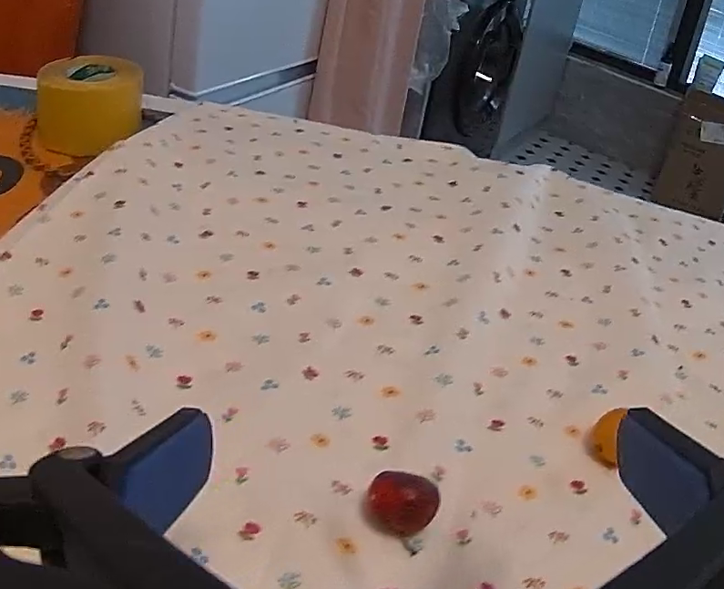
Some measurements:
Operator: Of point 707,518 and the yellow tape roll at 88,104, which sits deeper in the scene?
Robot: The yellow tape roll at 88,104, it's more distant.
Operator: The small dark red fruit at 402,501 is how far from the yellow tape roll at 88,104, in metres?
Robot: The distance is about 0.345 metres.
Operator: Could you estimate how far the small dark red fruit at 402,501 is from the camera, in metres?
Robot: Close to 0.229 metres.
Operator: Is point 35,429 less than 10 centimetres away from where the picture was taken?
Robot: no
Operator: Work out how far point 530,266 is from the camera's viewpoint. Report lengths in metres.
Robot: Looks like 0.415 metres.
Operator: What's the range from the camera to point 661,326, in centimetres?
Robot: Approximately 37.9 centimetres.
